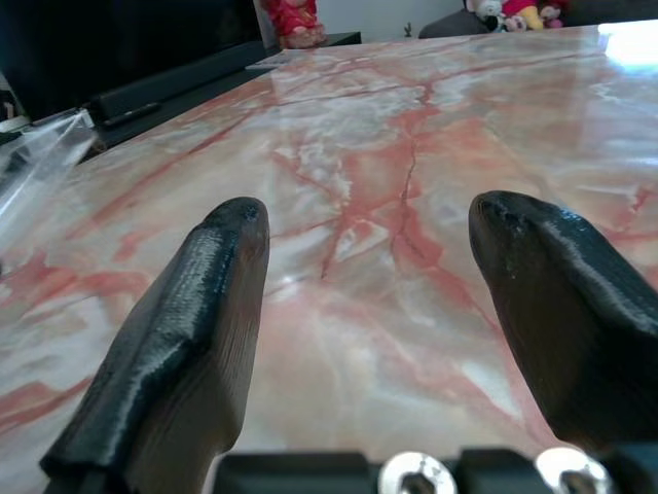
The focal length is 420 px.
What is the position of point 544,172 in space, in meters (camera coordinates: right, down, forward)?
(0.153, -0.051, 0.294)

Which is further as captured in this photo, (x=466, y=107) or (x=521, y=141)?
(x=466, y=107)

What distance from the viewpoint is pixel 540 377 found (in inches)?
2.90

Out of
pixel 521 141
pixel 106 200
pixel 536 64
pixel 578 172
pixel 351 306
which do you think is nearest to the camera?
pixel 351 306

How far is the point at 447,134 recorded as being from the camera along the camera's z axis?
383 millimetres

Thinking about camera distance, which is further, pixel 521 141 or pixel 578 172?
pixel 521 141

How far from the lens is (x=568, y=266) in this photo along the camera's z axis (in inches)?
2.54

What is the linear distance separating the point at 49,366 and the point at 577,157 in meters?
0.365

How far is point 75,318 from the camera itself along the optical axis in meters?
0.254

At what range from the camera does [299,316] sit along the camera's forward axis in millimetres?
217

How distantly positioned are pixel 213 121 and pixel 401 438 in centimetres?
54.7

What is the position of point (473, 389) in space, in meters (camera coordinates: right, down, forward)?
(0.056, 0.057, 0.161)

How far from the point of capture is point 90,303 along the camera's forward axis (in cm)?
26.6

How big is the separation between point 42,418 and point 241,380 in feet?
0.569

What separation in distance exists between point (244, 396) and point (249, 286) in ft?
0.069

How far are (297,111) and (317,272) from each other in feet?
1.157

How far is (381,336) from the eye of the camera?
195 mm

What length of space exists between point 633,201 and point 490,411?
0.589 feet

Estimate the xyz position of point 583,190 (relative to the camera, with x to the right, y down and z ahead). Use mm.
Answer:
(164, -34, 267)

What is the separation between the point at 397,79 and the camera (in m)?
0.597

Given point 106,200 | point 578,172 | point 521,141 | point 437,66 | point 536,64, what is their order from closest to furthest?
point 578,172, point 521,141, point 106,200, point 536,64, point 437,66

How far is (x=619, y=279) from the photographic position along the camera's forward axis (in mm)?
61

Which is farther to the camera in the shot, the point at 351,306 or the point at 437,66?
the point at 437,66
